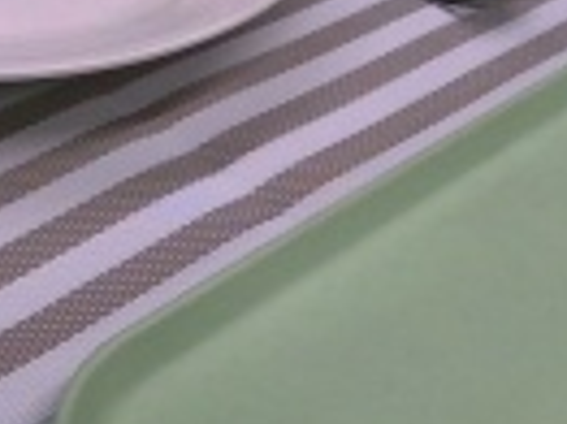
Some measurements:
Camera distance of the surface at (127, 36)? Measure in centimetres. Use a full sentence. The camera sees the surface at (127, 36) at a depth of 24.5 centimetres.
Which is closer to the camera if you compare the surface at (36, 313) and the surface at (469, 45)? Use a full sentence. Of the surface at (469, 45) and the surface at (36, 313), the one nearer the lens is the surface at (36, 313).
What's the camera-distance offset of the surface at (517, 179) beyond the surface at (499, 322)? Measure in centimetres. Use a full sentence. The depth of the surface at (517, 179) exceeds that of the surface at (499, 322) by 4.1 centimetres.
